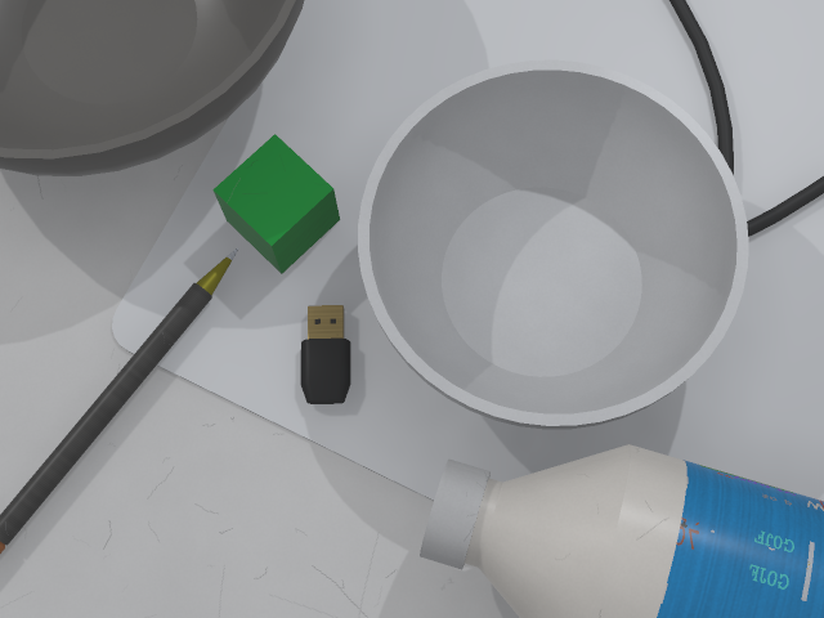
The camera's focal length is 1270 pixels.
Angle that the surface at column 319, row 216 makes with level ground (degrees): 90°
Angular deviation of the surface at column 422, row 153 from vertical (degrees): 20°
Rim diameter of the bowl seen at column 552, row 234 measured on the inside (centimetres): 11.2 cm
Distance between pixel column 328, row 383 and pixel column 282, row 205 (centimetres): 6.0 cm
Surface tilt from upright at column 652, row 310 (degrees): 45°
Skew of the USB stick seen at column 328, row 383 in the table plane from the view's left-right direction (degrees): 89°
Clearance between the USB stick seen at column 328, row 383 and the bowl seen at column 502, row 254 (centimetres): 2.2 cm
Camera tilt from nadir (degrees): 17°
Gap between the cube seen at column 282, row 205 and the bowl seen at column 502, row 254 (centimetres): 1.7 cm
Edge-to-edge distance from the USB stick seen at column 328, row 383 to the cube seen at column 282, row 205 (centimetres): 1.7 cm
